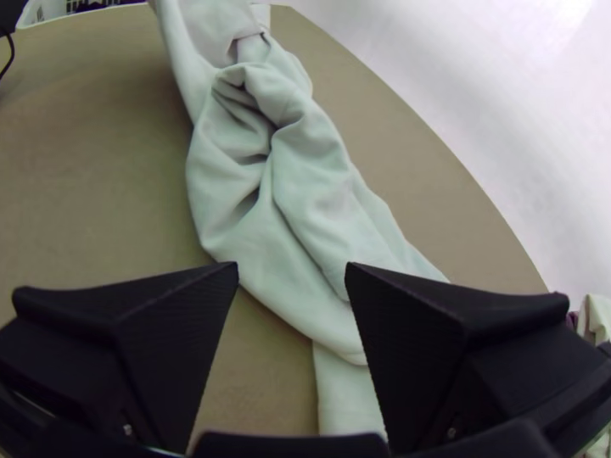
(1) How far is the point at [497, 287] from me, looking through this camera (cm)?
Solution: It's roughly 31.8 cm from the lens.
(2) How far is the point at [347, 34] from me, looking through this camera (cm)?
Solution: It's roughly 54.5 cm from the lens.
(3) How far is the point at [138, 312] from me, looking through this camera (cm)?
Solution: It's roughly 4.6 cm from the lens.
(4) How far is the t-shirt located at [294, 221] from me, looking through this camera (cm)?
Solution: It's roughly 20.0 cm from the lens.
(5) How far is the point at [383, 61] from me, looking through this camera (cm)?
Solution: It's roughly 51.5 cm from the lens.
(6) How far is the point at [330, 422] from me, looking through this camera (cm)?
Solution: It's roughly 17.9 cm from the lens.
